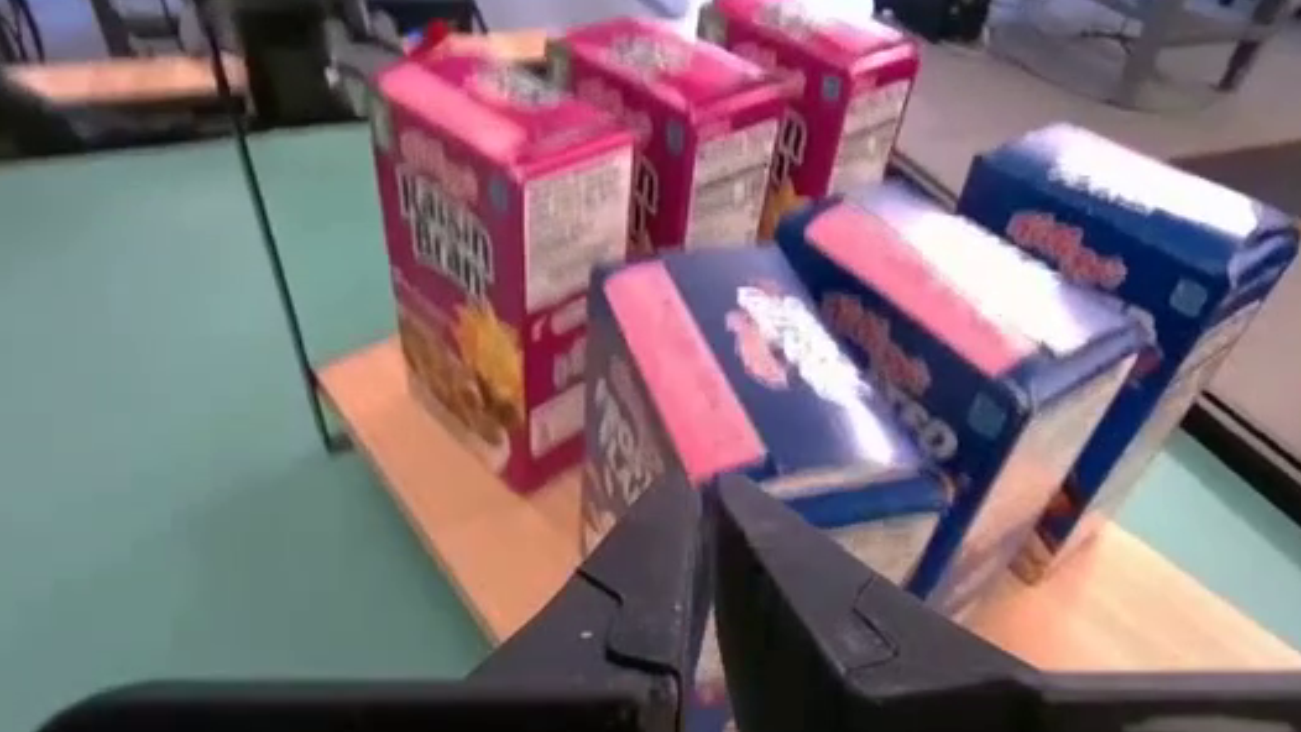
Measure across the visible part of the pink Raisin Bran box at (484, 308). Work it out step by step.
Actual size ≈ 12.4 cm
Edge pixels: (471, 446), (509, 67)
Apparent size = √((509 - 471)² + (446 - 67)²) = 381 px
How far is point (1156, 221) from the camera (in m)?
0.191
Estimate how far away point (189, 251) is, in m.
0.437
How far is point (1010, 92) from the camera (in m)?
2.808
